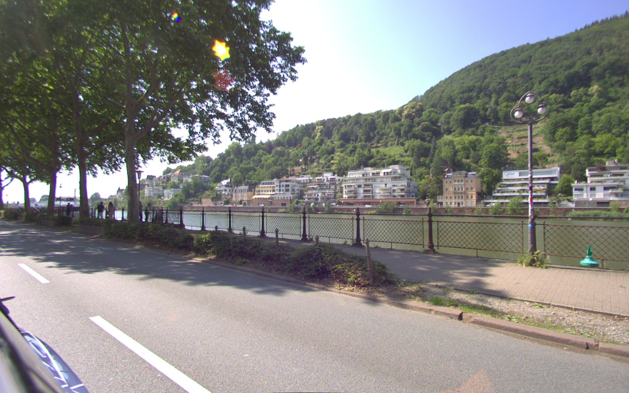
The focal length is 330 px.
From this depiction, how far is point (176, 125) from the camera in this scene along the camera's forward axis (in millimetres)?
27966

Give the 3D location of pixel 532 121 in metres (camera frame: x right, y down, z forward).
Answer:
(5.08, -1.64, 7.45)

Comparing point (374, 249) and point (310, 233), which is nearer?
point (374, 249)

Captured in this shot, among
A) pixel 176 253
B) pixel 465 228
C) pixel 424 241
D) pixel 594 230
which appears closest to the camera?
pixel 594 230

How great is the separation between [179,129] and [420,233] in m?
28.6

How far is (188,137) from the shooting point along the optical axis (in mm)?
27958

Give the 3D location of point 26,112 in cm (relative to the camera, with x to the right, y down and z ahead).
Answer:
(-2421, -686, 2797)

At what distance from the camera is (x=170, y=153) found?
30203 millimetres

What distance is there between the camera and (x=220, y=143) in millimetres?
24078

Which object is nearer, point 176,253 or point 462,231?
point 462,231

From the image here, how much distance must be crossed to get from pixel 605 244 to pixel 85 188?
3067cm

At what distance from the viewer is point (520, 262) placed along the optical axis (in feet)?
25.7

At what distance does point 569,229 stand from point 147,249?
12.5 metres

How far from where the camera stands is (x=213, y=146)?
24.2m

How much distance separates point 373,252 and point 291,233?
4164 mm

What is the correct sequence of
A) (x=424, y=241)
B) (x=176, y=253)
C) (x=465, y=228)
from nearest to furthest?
(x=465, y=228) → (x=424, y=241) → (x=176, y=253)

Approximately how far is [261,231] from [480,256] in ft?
28.7

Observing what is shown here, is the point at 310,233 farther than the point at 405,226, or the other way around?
the point at 310,233

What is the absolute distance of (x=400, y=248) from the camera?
417 inches

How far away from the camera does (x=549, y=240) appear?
24.9 feet

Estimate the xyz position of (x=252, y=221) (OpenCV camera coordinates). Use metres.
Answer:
(-2.58, 1.12, 14.72)

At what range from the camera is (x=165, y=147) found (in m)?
28.9

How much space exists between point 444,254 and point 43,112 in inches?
1356
